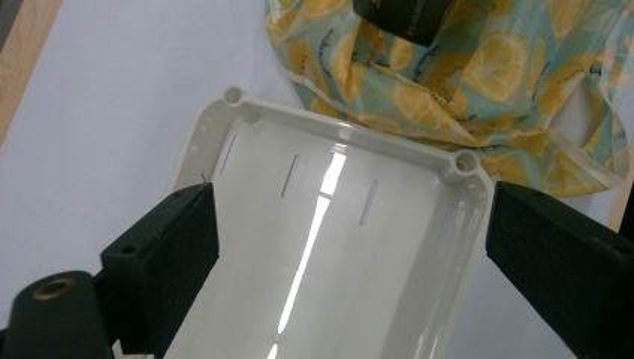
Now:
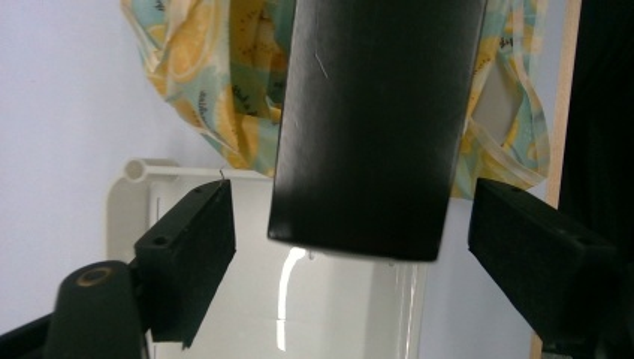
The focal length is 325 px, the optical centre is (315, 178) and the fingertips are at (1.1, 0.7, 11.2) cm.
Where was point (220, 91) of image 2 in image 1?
[347, 32]
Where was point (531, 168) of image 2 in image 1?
[609, 171]
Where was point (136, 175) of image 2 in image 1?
[233, 101]
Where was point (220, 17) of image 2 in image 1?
out of view
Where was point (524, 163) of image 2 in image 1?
[602, 167]
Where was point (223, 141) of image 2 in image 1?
[320, 87]
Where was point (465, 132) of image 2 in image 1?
[540, 133]
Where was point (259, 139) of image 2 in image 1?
[362, 82]
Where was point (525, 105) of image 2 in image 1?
[607, 123]
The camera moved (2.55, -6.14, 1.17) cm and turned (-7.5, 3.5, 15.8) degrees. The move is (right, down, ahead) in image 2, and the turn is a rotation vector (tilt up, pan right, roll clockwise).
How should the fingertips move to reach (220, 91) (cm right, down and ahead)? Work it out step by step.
In image 1: (347, 32)
Lens distortion: small
Without the rotation = (347, 32) rotated by (7.5, -3.5, -15.8) degrees = (279, -23)
Parallax in y = -23 - 91 = -114 px
Pixels from centre = -23 - 178 = -201 px
Depth = (focal length · move down - pixels from centre · move ahead) / parallax = (325 · (-6.14) - (-201) · 1.17) / (-114) = (-1995.5 - (-235.17)) / (-114) = -1760.33 / (-114) = 15.4 cm
Right of the camera = (x - centre x) · depth / focal length = (220 - 315) · 15.4 / 325 = -4.5 cm
Down from the camera = (y - centre y) · depth / focal length = (91 - 178) · 15.4 / 325 = -4.1 cm
Offset = (right, down, depth) - fingertips = (-4.5, -4.1, 15.4) - (1.1, 0.7, 11.2) = (-5.6, -4.8, 4.2) cm
Between the fingers? no
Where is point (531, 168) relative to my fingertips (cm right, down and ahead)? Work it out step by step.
In image 1: (609, 171)
Lens distortion: small
Without the rotation = (609, 171) rotated by (7.5, -3.5, -15.8) degrees = (564, 54)
Parallax in y = 54 - 168 = -114 px
Pixels from centre = 54 - 178 = -124 px
Depth = (focal length · move down - pixels from centre · move ahead) / parallax = (325 · (-6.14) - (-124) · 1.17) / (-114) = (-1995.5 - (-145.08)) / (-114) = -1850.42 / (-114) = 16.2 cm
Right of the camera ≈ 10.9 cm
Down from the camera ≈ -0.5 cm
Offset = (right, down, depth) - fingertips = (10.9, -0.5, 16.2) - (1.1, 0.7, 11.2) = (9.8, -1.2, 5.0) cm
Between the fingers? no
